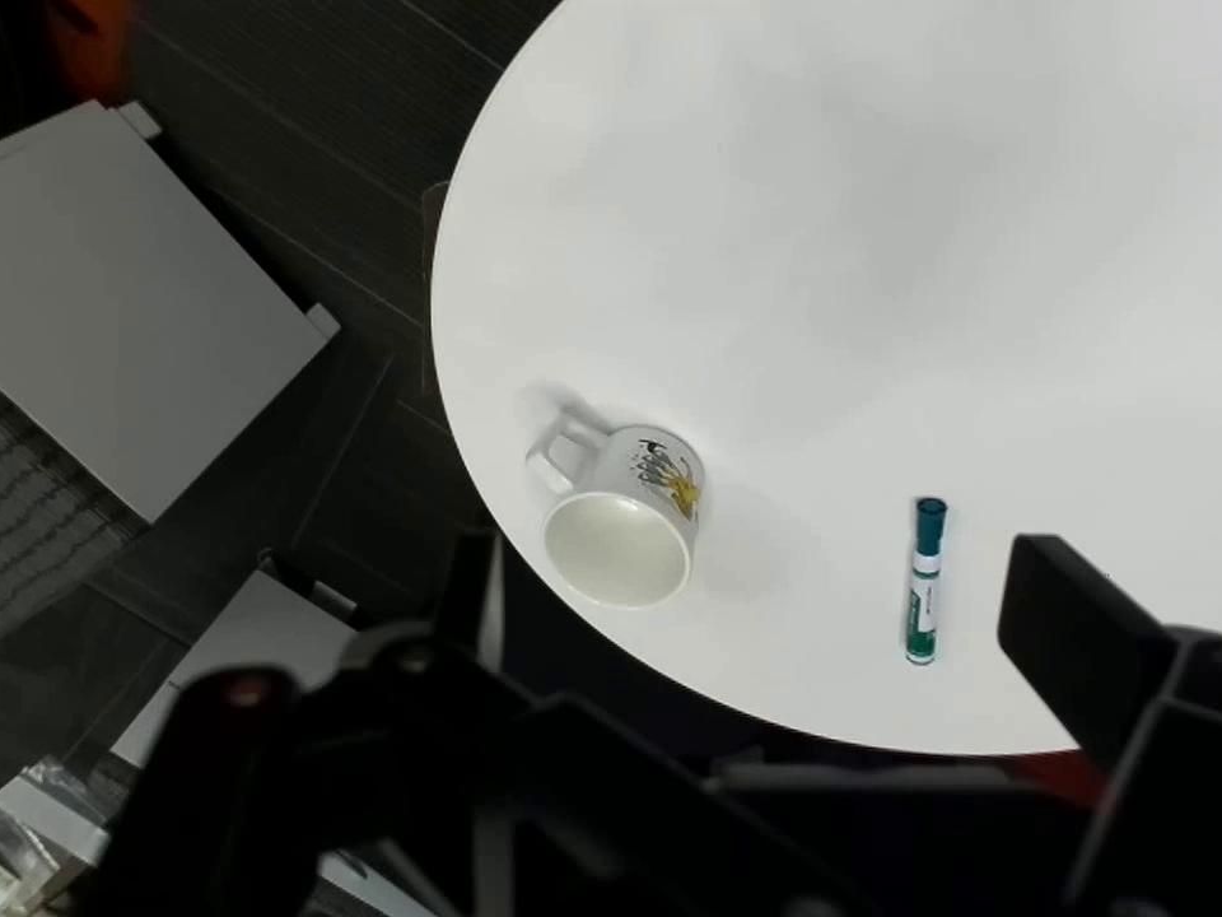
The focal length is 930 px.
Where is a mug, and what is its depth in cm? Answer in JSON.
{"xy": [620, 475], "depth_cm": 55.6}
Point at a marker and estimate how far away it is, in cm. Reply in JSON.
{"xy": [931, 507], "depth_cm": 57.6}
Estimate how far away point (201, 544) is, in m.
1.962
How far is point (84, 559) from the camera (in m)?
1.160
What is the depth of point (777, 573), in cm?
65.1
